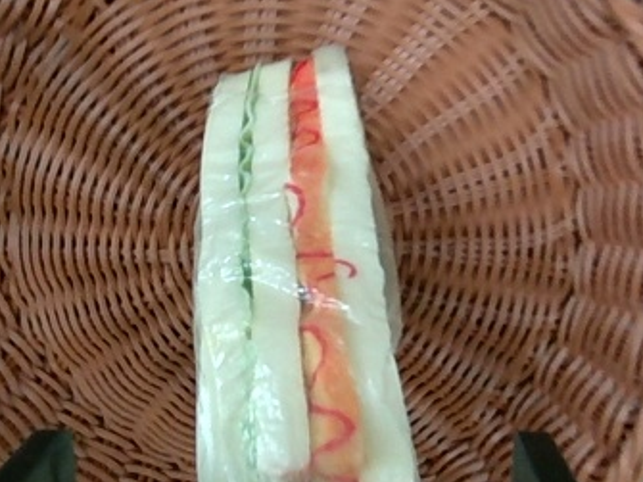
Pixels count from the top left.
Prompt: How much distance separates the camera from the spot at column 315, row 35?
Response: 261 mm

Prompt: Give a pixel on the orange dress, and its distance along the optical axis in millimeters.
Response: I don't see the orange dress anywhere in the frame.

